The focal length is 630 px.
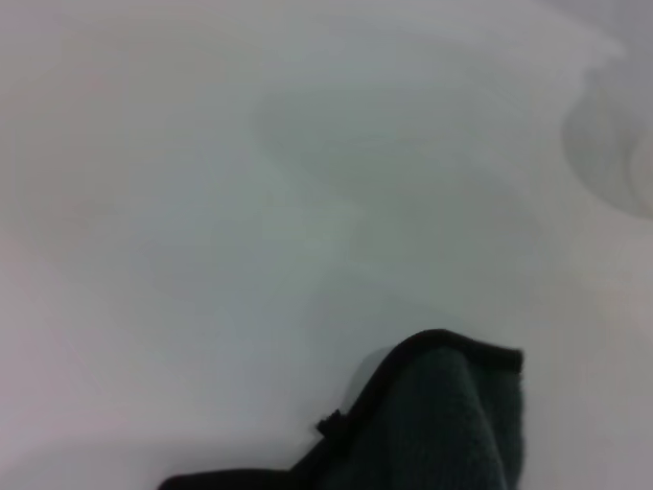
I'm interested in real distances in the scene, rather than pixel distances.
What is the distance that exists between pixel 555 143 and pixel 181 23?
183 mm

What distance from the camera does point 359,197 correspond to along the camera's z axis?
268 millimetres

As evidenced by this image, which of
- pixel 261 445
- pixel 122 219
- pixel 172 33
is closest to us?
pixel 261 445

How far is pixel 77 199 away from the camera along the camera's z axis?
9.95 inches

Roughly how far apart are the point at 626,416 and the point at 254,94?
200 mm

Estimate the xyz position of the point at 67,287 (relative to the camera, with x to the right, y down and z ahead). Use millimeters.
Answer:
(-95, 16, 235)

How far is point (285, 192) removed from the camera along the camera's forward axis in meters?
0.266

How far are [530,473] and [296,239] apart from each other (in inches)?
4.75

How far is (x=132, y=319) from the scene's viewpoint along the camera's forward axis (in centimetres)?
23.2

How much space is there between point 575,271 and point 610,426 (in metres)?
0.063

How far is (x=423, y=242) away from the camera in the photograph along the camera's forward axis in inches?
10.30

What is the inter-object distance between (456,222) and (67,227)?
0.156m

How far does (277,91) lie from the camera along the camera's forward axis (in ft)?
0.952

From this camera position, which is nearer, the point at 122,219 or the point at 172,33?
the point at 122,219

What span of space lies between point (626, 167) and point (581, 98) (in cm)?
4.1

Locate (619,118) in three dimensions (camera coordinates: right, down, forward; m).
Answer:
(0.138, -0.060, 0.305)

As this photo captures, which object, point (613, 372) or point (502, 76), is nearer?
point (613, 372)

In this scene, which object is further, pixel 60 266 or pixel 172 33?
pixel 172 33

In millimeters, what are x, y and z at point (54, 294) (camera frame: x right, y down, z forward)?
(-99, 18, 234)

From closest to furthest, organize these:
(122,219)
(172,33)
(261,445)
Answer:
(261,445) → (122,219) → (172,33)

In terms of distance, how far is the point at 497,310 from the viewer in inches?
9.88

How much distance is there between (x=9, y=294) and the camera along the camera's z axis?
23.2 cm

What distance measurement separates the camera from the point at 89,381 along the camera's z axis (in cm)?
22.0
